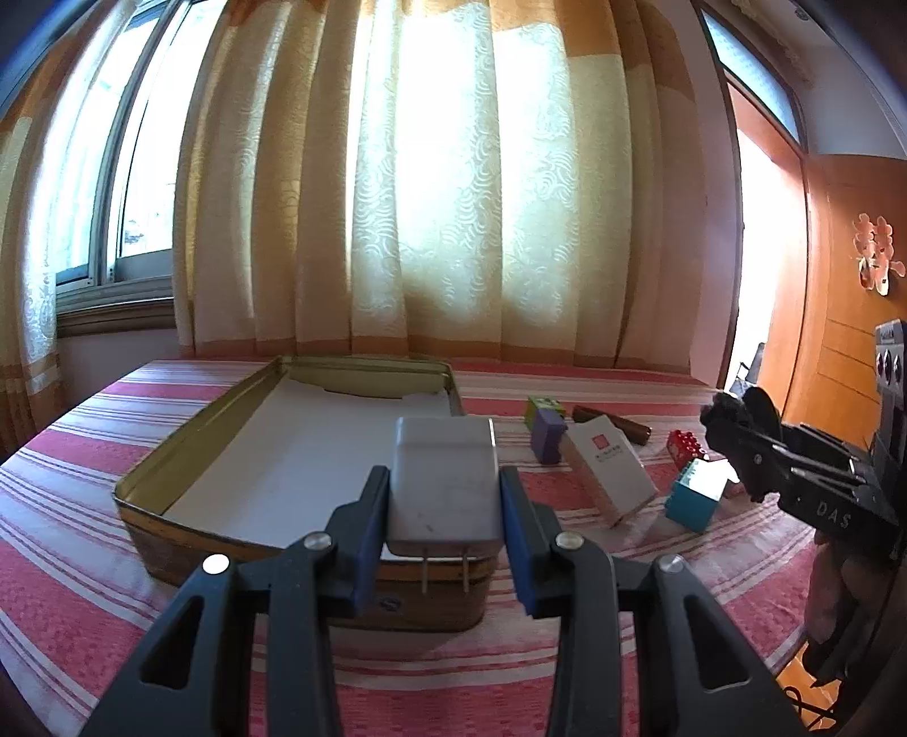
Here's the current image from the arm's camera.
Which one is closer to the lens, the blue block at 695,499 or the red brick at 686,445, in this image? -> The blue block is closer to the camera.
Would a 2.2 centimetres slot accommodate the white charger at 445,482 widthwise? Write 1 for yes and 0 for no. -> 0
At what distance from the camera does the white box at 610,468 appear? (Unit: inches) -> Estimated at 8.5 inches.
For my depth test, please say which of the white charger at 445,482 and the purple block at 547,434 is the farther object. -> The purple block.
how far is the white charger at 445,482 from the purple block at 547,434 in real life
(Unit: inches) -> The distance is about 7.7 inches.
